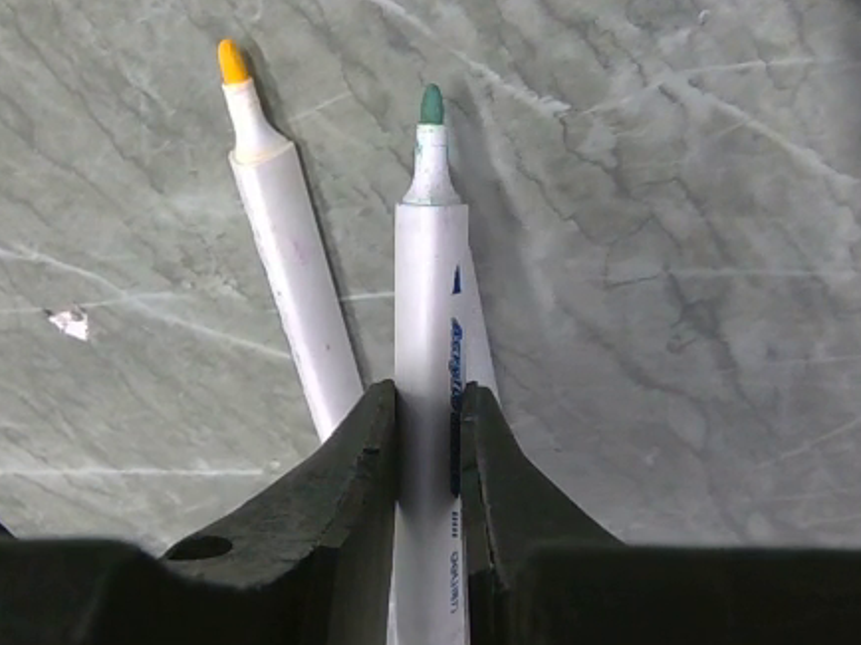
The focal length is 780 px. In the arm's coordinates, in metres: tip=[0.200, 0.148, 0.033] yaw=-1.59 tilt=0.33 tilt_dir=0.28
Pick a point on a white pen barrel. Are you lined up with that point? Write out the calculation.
White pen barrel: at (272, 191)
Spot straight below the gripper: (429, 402)
Error right in the picture ≈ -0.031 m
Error up in the picture ≈ 0.036 m
Picture right, in the arm's axes = (cos(yaw), sin(yaw)) = (cos(-1.59), sin(-1.59)) = (-0.019, -1.000)
Picture up, in the arm's axes = (-sin(yaw), cos(yaw)) = (1.000, -0.019)
Move = error right × picture right + error up × picture up = -0.031 × (-0.019, -1.000) + 0.036 × (1.000, -0.019) = (0.037, 0.030) m
Target = tip + move = (0.200, 0.148) + (0.037, 0.030) = (0.237, 0.178) m
Distance to move = √(0.037² + 0.030²) = 0.048 m
Lined up (within 0.02 m)? 0.048 ≥ 0.02, so no
